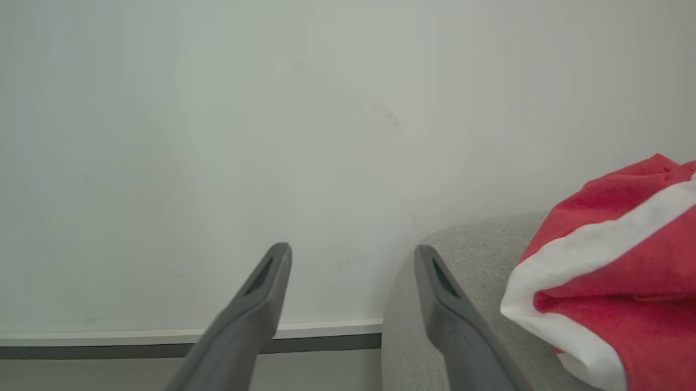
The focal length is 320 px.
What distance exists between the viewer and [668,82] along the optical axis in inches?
15.33

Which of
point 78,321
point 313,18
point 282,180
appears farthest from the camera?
point 78,321

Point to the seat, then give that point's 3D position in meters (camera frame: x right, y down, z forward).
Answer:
[486, 241], at (0.126, 0.042, 0.280)

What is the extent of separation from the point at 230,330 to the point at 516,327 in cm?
18.6

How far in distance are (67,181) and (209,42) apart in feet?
0.958

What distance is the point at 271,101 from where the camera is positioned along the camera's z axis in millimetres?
408

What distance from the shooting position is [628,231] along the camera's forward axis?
5.15 inches

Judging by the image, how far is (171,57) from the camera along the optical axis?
390 millimetres

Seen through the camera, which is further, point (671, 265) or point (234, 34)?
point (234, 34)

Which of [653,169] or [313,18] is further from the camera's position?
[313,18]

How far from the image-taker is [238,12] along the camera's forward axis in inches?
14.71

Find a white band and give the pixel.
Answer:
[596, 244]

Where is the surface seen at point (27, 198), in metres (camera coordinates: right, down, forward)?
(-0.475, 0.003, 0.455)

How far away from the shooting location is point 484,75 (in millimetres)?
395

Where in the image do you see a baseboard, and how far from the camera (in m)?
(139,339), 0.547 m

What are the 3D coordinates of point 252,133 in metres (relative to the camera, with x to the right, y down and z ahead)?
(-0.126, -0.080, 0.423)

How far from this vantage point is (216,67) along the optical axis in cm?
39.4

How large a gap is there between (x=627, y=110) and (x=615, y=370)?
43.0 cm

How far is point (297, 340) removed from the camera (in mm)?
561

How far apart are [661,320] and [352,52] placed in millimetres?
370
